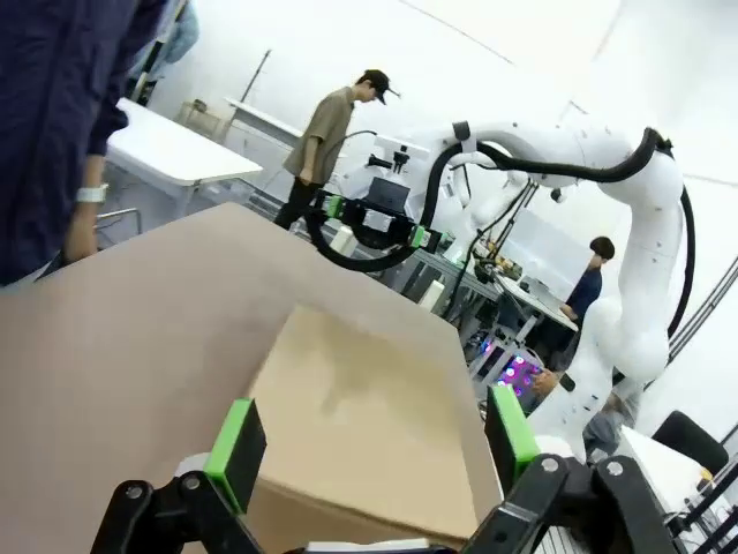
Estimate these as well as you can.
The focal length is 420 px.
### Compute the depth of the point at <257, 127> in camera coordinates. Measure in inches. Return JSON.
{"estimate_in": 116.5}

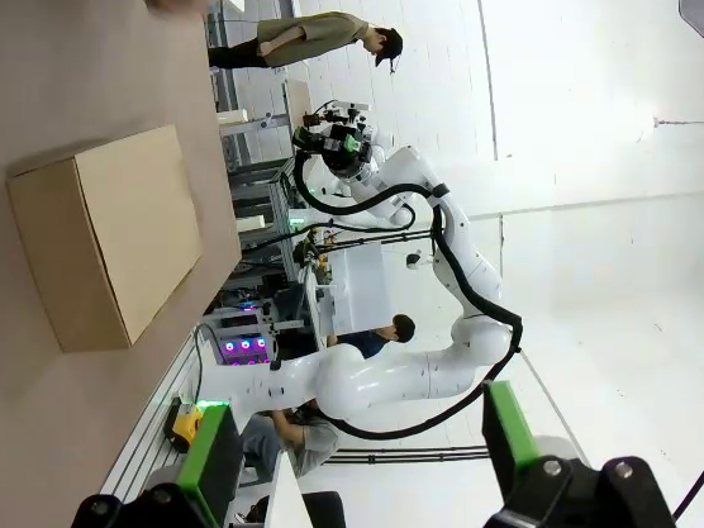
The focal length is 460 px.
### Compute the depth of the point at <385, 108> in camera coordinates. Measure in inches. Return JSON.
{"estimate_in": 153.1}

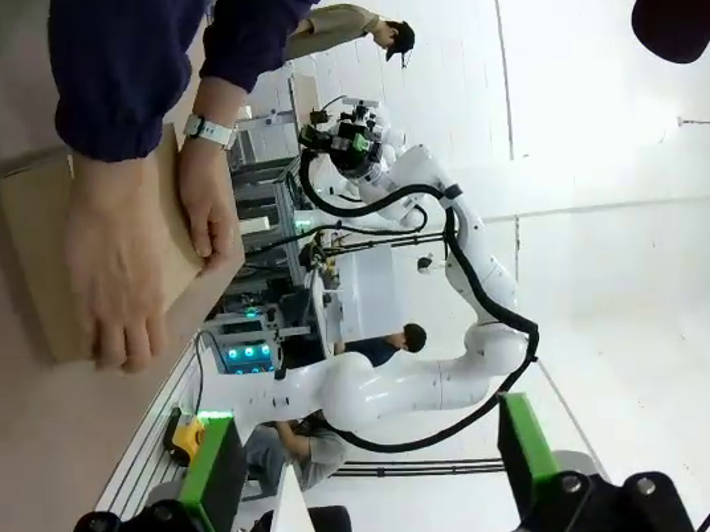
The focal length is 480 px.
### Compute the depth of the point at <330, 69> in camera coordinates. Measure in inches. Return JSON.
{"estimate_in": 149.1}

